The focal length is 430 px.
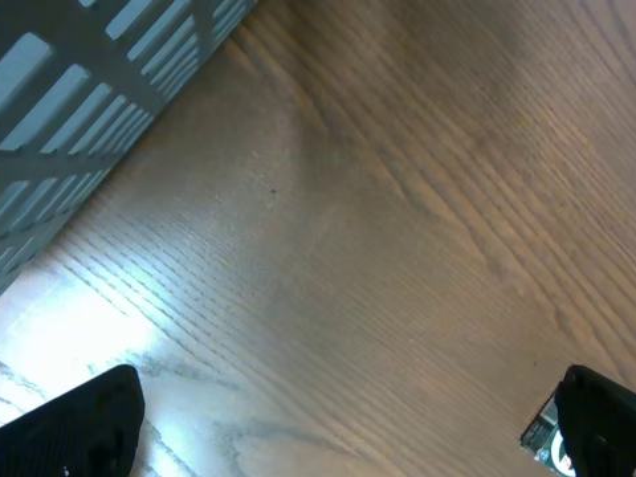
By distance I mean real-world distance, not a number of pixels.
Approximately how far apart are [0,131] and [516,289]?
1.109 feet

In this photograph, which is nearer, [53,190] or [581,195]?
[53,190]

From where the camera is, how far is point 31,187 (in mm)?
167

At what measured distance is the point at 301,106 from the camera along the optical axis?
29.5cm

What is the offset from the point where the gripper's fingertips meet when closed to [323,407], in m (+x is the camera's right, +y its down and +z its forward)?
(-0.001, 0.093, 0.229)

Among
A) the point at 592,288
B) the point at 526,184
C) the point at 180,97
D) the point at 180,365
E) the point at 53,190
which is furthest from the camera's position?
the point at 592,288

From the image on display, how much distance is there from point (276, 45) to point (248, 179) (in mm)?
91

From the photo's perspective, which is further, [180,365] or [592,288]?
[592,288]

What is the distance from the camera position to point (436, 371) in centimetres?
33.6

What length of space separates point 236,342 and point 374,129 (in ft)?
0.590

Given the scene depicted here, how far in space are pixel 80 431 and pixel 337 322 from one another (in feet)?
0.807

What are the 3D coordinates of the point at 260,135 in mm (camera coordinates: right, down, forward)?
(-38, -69, 293)

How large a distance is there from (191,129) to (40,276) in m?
0.132

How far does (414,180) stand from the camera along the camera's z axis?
31.4 cm

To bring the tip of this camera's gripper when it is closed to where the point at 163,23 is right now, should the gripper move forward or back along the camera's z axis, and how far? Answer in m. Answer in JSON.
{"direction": "forward", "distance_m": 0.062}

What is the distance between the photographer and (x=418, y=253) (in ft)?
1.056

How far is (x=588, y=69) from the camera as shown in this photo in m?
0.329

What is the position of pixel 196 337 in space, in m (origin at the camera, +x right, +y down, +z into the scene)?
(-0.083, 0.068, 0.301)

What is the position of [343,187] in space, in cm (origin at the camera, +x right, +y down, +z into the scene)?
(1.9, -3.6, 30.6)

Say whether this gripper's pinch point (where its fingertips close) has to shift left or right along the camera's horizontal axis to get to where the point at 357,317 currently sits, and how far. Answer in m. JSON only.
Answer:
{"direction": "right", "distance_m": 0.024}

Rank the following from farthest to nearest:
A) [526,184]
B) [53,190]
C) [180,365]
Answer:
[526,184] > [180,365] > [53,190]

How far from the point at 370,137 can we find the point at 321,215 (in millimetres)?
66

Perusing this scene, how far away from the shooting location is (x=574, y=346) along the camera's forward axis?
14.05 inches

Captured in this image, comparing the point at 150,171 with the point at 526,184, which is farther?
the point at 526,184

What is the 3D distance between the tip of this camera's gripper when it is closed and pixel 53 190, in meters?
0.167

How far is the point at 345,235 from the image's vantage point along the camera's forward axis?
0.311 m

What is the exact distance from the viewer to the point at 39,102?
12.2 centimetres
